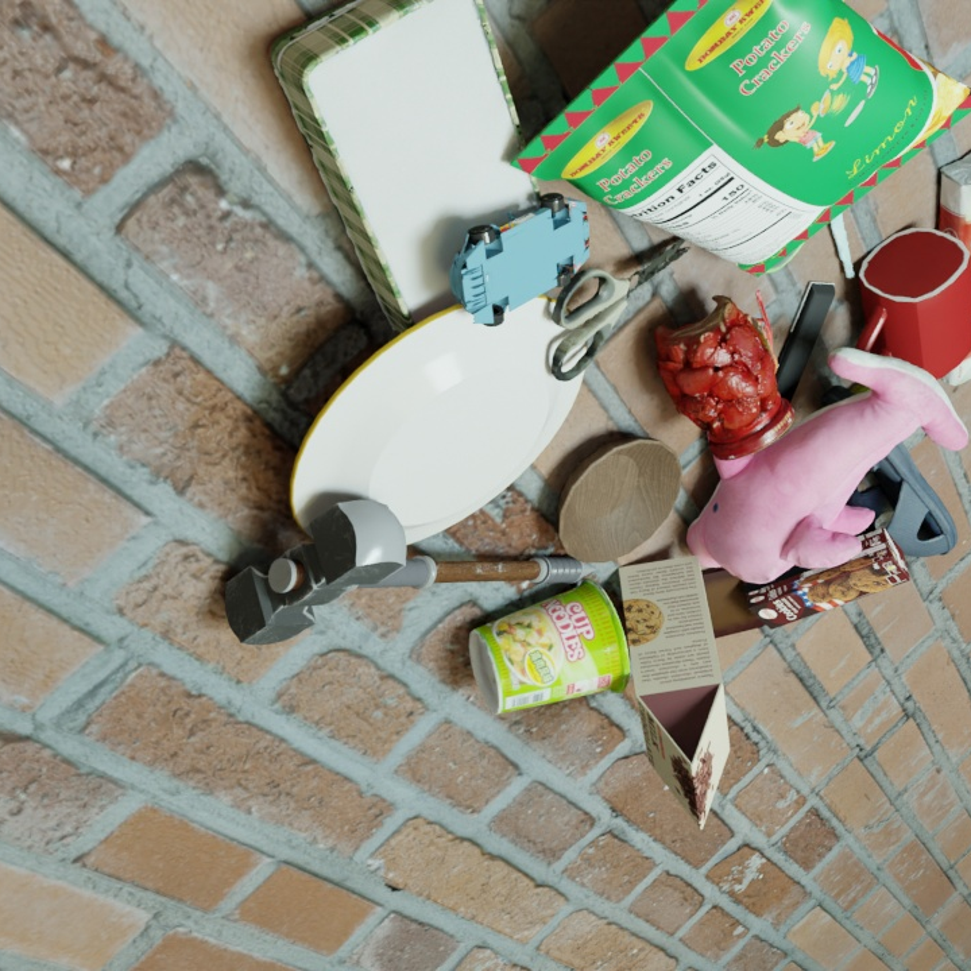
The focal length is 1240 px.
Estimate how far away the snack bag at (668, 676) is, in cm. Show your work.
Edges: (662, 560), (702, 827)
Physical span ≈ 22.4 cm
Span in the image = √((702 − 662)² + (827 − 560)²) = 270 px
Distance from the camera = focal length × physical span / span in the image = 1240 × 22.4 / 270 = 102.9 cm
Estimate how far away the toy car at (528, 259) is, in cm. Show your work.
Edges: (453, 295), (586, 211)
Physical span ≈ 9.4 cm
Span in the image = √((586 − 453)² + (295 − 211)²) = 157 px
Distance from the camera = focal length × physical span / span in the image = 1240 × 9.4 / 157 = 74.2 cm
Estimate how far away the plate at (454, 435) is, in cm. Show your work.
Edges: (297, 523), (560, 327)
Physical span ≈ 21.8 cm
Span in the image = √((560 − 297)² + (523 − 327)²) = 328 px
Distance from the camera = focal length × physical span / span in the image = 1240 × 21.8 / 328 = 82.4 cm
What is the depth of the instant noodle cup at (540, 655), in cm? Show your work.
Edges: (470, 661), (623, 632)
Physical span ≈ 12.6 cm
Span in the image = √((623 − 470)² + (661 − 632)²) = 156 px
Distance from the camera = focal length × physical span / span in the image = 1240 × 12.6 / 156 = 100.2 cm
